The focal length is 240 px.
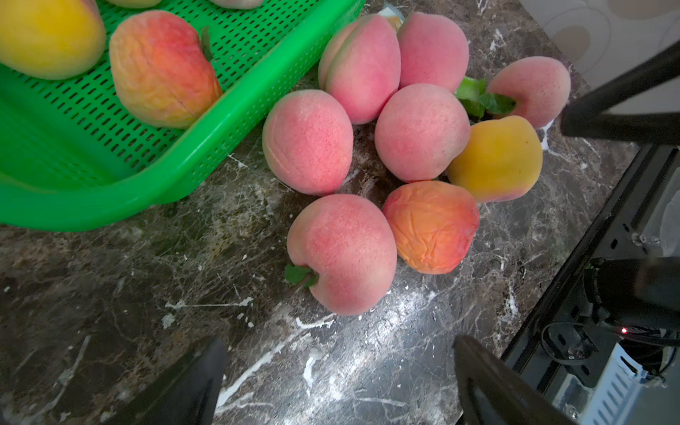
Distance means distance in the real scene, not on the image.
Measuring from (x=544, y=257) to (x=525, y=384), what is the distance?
0.279m

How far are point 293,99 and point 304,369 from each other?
0.197 meters

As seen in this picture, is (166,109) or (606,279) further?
(606,279)

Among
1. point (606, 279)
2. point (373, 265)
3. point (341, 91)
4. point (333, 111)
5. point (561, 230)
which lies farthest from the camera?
point (561, 230)

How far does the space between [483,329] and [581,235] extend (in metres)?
0.187

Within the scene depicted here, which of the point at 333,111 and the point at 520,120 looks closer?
the point at 333,111

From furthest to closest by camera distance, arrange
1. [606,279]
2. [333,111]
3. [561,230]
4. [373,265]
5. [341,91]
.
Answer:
[561,230] > [606,279] > [341,91] > [333,111] > [373,265]

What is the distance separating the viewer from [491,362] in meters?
0.076

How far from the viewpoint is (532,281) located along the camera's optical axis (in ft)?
0.868

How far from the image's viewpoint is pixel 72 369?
0.533ft

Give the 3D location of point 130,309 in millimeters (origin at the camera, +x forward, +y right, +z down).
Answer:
(177, -155, 69)

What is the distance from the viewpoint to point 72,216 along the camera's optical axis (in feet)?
0.331

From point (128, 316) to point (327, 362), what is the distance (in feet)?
0.510

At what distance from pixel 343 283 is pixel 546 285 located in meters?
0.263

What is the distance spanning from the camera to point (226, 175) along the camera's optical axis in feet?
0.707

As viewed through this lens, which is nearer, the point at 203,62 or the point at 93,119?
the point at 203,62

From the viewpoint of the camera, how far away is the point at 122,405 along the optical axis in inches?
6.45

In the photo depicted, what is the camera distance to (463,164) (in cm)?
22.5

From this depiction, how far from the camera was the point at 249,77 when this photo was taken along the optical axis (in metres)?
0.135

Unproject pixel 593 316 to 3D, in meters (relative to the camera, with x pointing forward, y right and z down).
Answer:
(0.253, 0.272, 0.106)

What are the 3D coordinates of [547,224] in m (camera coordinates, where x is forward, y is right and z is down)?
(0.288, 0.254, 0.016)

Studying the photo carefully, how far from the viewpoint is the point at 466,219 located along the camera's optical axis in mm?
178

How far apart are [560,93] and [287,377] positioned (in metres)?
0.363

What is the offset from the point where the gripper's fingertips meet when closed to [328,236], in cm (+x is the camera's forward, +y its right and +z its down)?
(5.4, -0.6, -3.5)

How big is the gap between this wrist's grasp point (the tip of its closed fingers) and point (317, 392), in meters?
0.131

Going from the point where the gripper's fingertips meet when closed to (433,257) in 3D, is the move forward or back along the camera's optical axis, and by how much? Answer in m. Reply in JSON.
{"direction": "forward", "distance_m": 0.086}

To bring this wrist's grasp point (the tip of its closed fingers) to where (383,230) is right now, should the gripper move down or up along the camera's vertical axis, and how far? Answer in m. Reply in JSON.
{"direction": "up", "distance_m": 0.038}
